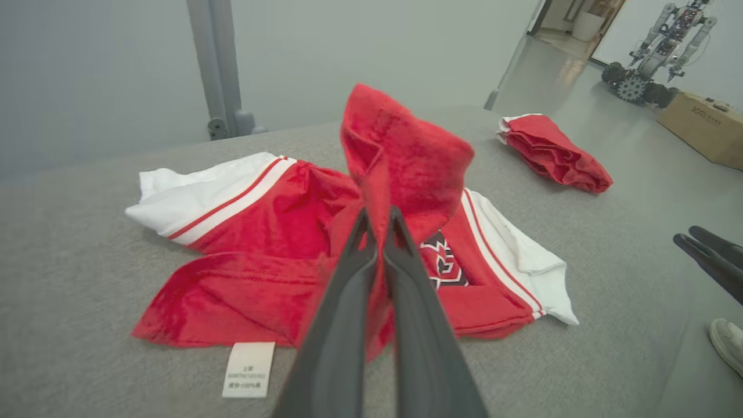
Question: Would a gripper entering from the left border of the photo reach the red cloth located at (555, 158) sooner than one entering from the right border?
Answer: no

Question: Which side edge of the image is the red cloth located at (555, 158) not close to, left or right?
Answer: left

